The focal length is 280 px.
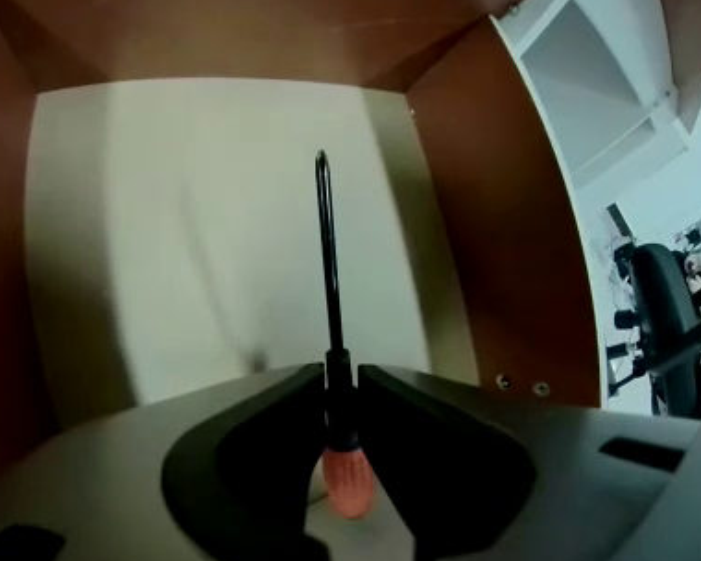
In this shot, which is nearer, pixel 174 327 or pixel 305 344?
pixel 174 327

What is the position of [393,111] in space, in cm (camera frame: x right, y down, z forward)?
(3.7, -13.7, 20.0)

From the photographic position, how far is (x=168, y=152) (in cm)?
13.2

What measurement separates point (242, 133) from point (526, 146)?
175mm

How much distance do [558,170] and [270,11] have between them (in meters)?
0.178

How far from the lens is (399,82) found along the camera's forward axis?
7.33 inches

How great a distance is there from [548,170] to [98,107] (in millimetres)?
267

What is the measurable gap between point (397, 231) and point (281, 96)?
0.127m

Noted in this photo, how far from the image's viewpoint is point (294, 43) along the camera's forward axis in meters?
0.127

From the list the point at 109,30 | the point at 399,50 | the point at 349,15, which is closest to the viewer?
the point at 109,30

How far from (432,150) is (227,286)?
176 mm

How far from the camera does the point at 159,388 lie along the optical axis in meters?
0.131

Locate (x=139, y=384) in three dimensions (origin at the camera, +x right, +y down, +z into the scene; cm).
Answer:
(-11.0, 6.0, 12.6)

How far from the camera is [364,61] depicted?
15.7 cm

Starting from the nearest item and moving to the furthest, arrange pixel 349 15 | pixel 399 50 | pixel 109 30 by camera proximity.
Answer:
pixel 109 30
pixel 349 15
pixel 399 50

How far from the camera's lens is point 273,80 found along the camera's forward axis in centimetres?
15.7

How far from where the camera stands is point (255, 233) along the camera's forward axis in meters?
0.156

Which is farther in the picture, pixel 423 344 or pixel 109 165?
pixel 423 344

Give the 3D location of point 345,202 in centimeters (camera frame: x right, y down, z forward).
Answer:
(-0.3, -5.3, 18.2)

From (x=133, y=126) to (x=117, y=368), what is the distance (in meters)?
0.137

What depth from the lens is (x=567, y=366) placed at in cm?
15.0

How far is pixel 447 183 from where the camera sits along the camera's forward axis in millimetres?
194
